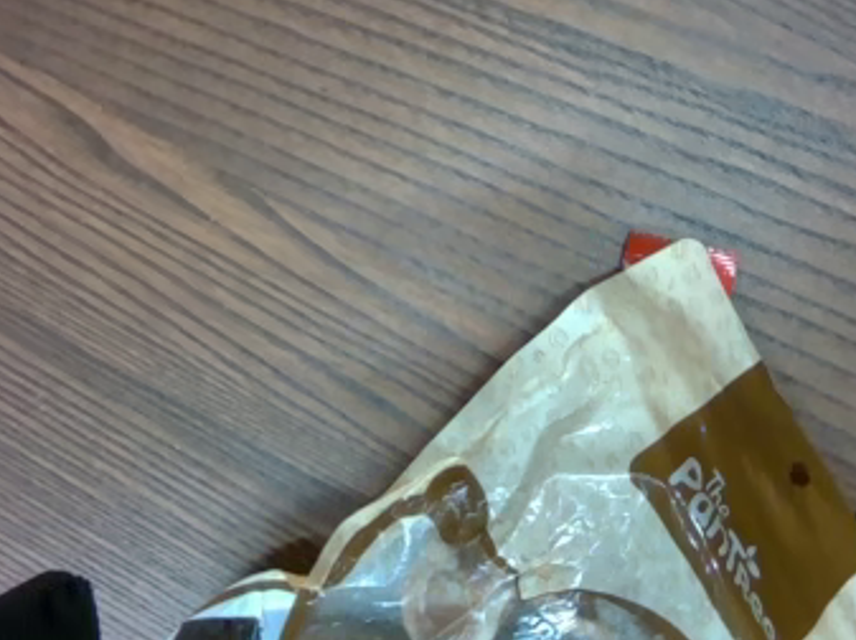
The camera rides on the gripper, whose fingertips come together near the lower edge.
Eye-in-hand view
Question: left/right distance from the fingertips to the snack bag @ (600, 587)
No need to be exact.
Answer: Right by 3 centimeters.

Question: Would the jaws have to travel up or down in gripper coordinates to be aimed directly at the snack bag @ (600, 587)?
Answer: Down.

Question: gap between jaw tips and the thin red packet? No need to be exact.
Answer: ~18 centimeters.

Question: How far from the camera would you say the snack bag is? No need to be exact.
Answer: ~23 centimeters.

